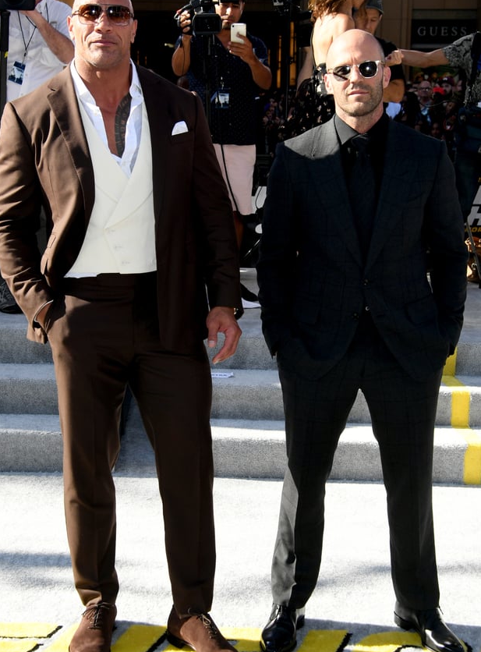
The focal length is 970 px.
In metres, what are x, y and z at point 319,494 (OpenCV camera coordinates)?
(0.27, 0.57, 3.28)

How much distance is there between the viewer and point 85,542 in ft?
10.5

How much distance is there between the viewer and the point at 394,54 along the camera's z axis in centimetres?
533

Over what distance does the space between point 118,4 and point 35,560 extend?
2221mm

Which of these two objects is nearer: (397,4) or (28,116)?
(28,116)

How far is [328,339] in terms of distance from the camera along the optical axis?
3.12 meters

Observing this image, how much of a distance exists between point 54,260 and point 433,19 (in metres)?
17.8

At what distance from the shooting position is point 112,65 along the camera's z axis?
3017mm

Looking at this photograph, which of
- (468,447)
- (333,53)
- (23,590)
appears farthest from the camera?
(468,447)

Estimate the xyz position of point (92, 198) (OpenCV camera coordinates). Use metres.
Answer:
(-0.46, -0.40, 3.02)

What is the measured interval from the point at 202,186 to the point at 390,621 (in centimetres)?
167

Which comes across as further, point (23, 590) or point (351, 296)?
point (23, 590)

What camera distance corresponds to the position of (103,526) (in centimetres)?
323

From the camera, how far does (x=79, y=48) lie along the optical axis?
3.05 metres

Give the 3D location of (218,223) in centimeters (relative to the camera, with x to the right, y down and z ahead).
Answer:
(-7, -34, 318)

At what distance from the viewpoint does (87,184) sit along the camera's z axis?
9.87ft

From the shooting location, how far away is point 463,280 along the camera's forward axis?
321 centimetres

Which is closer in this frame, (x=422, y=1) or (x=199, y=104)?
(x=199, y=104)

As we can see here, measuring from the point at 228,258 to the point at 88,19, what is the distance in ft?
2.84

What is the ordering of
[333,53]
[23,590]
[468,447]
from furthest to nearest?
[468,447] → [23,590] → [333,53]

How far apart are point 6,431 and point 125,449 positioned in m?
0.62

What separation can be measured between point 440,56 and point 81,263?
451cm

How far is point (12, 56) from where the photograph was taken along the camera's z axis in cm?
571
